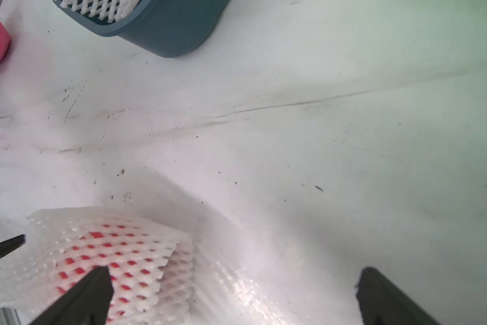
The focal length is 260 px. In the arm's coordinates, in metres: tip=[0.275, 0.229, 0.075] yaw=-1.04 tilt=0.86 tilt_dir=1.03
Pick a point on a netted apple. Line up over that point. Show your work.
Netted apple: pixel (131, 250)
Going straight down, the gripper lands at: (290, 262)
Gap right in the picture: about -0.091 m
Gap up in the picture: about 0.003 m
Picture right, in the arm's axes = (cos(yaw), sin(yaw)) = (cos(-1.04), sin(-1.04)) = (0.506, -0.862)
Picture up, in the arm's axes = (-sin(yaw), cos(yaw)) = (0.862, 0.506)
Move = gap right * picture right + gap up * picture up = -0.091 * (0.506, -0.862) + 0.003 * (0.862, 0.506) = (-0.043, 0.080) m
New position = tip + move = (0.275, 0.229) + (-0.043, 0.080) = (0.232, 0.309) m
Distance to move = sqrt((-0.043)^2 + 0.080^2) = 0.091 m
Already lined up (within 0.02 m)? 0.091 >= 0.02, so no
